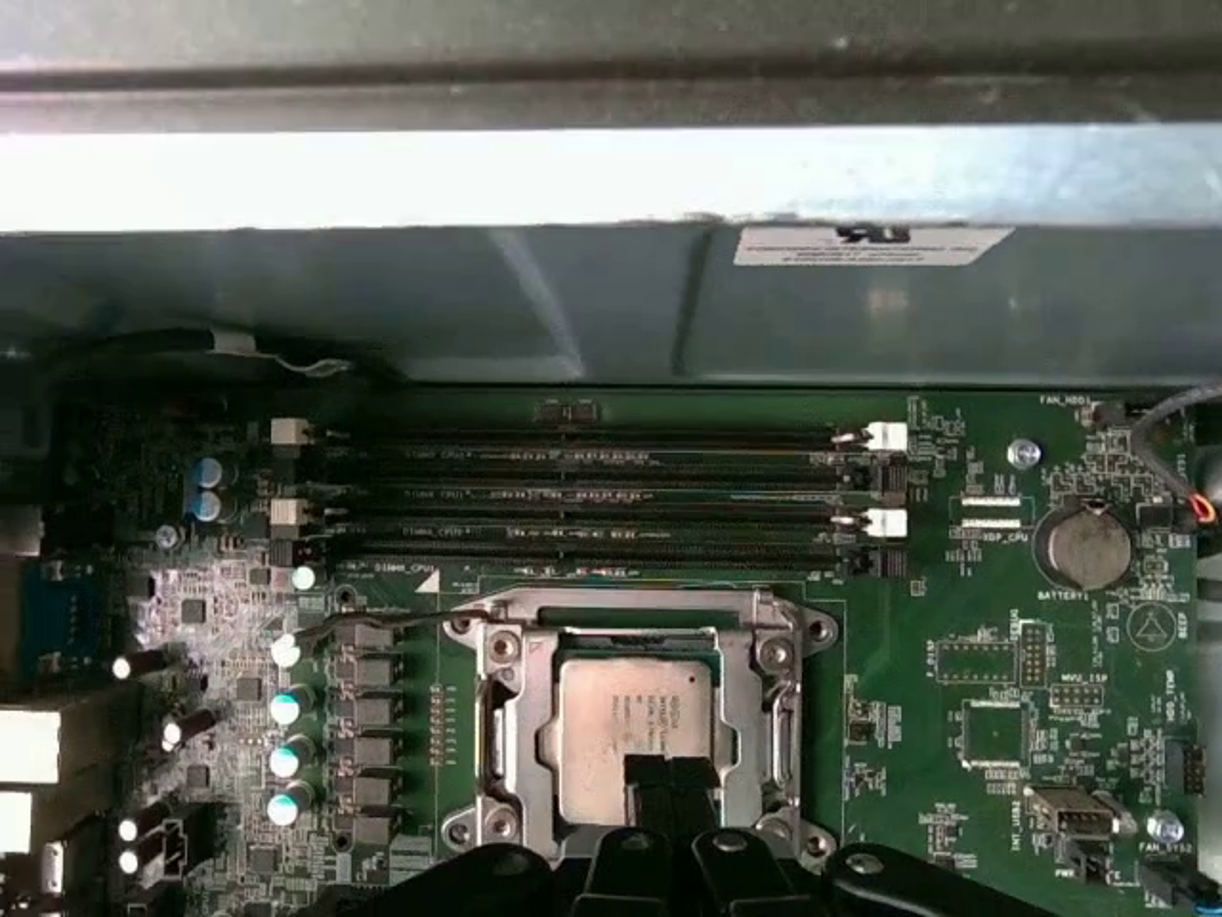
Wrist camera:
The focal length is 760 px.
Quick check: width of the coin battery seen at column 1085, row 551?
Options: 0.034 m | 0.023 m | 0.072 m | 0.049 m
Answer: 0.023 m
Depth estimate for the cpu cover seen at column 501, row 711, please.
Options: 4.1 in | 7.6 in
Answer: 7.6 in
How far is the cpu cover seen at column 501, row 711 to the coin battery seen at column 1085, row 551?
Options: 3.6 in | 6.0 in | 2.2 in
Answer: 6.0 in
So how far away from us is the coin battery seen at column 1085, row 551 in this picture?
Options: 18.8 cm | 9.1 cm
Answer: 18.8 cm
